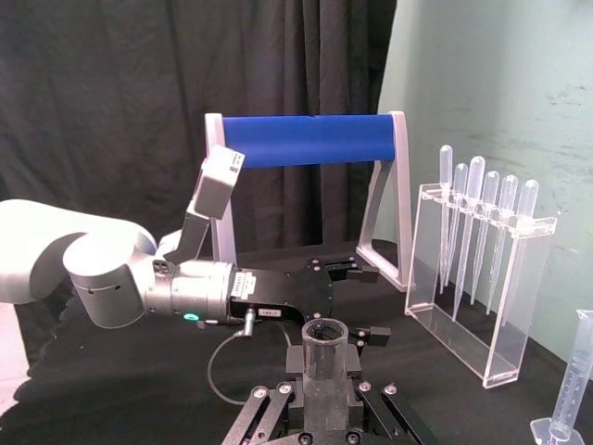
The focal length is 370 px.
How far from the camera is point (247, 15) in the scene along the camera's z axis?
3.294ft

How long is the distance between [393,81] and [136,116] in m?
0.850

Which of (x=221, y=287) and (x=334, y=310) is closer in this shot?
(x=221, y=287)

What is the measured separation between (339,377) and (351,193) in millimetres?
761

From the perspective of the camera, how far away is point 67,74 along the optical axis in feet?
3.318

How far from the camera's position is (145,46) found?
1.013 metres

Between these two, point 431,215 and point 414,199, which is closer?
point 431,215

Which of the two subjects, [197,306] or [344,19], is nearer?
[197,306]

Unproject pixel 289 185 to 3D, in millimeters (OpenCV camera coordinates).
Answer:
(-29, -119, 1026)

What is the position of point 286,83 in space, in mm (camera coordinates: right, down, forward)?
(-35, -388, 978)

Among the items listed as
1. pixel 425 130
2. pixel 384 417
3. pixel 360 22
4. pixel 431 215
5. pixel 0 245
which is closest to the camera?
pixel 384 417

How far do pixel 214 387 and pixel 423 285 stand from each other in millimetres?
318

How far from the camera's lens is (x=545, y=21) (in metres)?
0.706

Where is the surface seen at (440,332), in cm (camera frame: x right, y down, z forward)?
(18.9, 14.0, 48.8)

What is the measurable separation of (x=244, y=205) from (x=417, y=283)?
70.8cm

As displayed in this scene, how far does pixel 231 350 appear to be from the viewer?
46.1cm

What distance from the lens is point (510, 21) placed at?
783 mm

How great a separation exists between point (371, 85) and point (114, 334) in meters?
0.945

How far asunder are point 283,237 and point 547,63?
0.754 metres

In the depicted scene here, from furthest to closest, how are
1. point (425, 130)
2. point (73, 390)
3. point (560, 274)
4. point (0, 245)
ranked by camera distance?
point (425, 130) → point (560, 274) → point (73, 390) → point (0, 245)

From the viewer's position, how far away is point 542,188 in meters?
0.748

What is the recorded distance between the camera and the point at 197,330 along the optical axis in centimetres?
50.1

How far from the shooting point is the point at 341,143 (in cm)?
54.0
